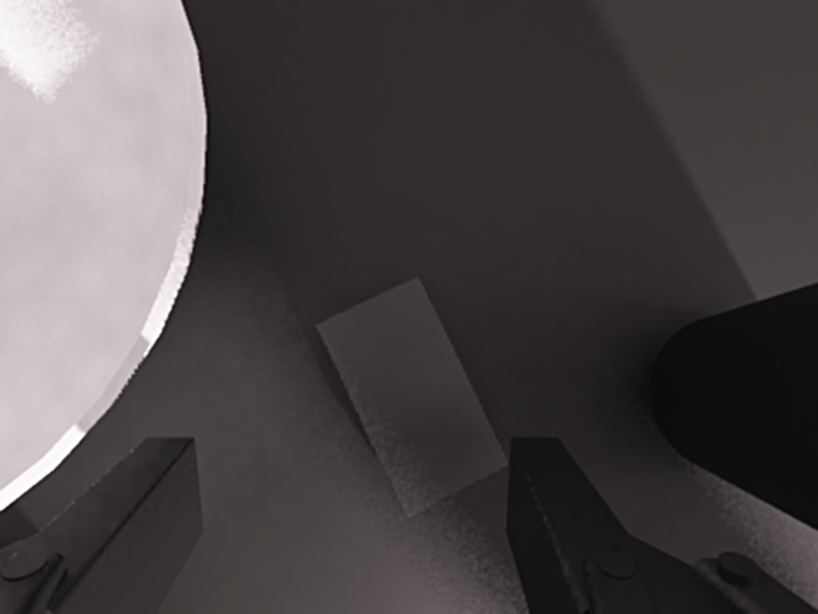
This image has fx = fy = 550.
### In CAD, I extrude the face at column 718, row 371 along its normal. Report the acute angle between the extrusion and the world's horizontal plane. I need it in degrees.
6

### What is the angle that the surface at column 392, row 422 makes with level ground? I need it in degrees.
0

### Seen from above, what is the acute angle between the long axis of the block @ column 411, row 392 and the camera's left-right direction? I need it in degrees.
64

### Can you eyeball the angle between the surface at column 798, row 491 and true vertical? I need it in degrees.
6

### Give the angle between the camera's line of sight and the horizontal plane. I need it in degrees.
84

